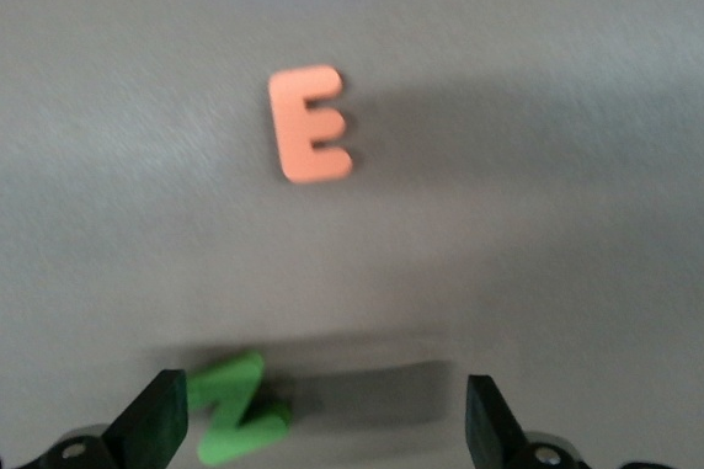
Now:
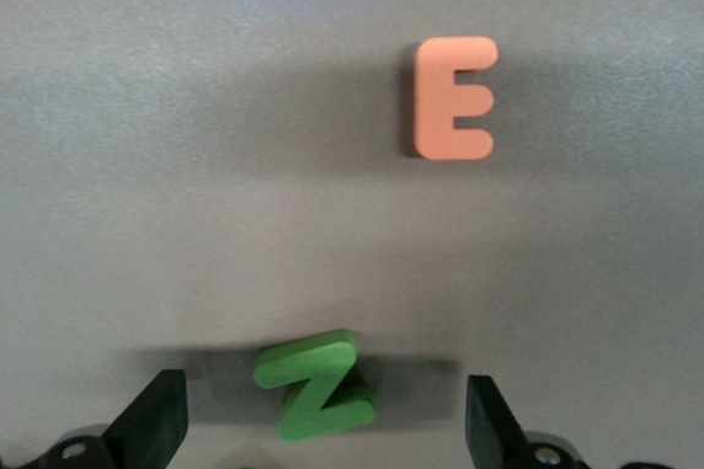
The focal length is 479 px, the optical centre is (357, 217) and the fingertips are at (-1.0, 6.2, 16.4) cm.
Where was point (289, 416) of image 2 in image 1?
[209, 439]
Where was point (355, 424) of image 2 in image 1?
[269, 442]
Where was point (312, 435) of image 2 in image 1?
[233, 455]
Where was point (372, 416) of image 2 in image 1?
[285, 433]
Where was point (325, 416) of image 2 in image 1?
[241, 436]
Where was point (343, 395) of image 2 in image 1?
[257, 413]
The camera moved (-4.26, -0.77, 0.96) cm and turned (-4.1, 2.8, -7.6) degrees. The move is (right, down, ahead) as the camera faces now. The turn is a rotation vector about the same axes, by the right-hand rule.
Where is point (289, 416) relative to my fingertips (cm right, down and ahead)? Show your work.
Match in image 1: (209, 439)
Lens distortion: small
Corrected for the turn = (209, 439) rotated by (4.1, -2.8, 7.6) degrees = (162, 380)
Disparity in x = 162 - 289 = -127 px
Pixels from centre = 162 - 357 = -195 px
Depth = (focal length * move right - pixels from centre * move ahead) / disparity = (479 * (-4.26) - (-195) * 0.96) / (-127) = (-2040.54 - (-187.2)) / (-127) = -1853.34 / (-127) = 14.6 cm
Right of the camera = (x - centre x) * depth / focal length = (289 - 357) * 14.6 / 479 = -2.1 cm
Down from the camera = (y - centre y) * depth / focal length = (416 - 217) * 14.6 / 479 = 6.1 cm
From the fingertips = (right, down, depth) - fingertips = (-2.1, 6.1, 14.6) - (-1.0, 6.2, 16.4) = (-1.1, -0.1, -1.8) cm
Is that point where the fingertips would close? yes
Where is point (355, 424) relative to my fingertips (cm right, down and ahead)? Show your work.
Match in image 1: (269, 442)
Lens distortion: small
Corrected for the turn = (269, 442) rotated by (4.1, -2.8, 7.6) degrees = (221, 389)
Disparity in x = 221 - 355 = -134 px
Pixels from centre = 221 - 357 = -136 px
Depth = (focal length * move right - pixels from centre * move ahead) / disparity = (479 * (-4.26) - (-136) * 0.96) / (-134) = (-2040.54 - (-130.56)) / (-134) = -1909.98 / (-134) = 14.3 cm
Right of the camera = (x - centre x) * depth / focal length = (355 - 357) * 14.3 / 479 = -0.1 cm
Down from the camera = (y - centre y) * depth / focal length = (424 - 217) * 14.3 / 479 = 6.2 cm
From the fingertips = (right, down, depth) - fingertips = (-0.1, 6.2, 14.3) - (-1.0, 6.2, 16.4) = (0.9, 0.0, -2.1) cm
Is that point where the fingertips would close? yes
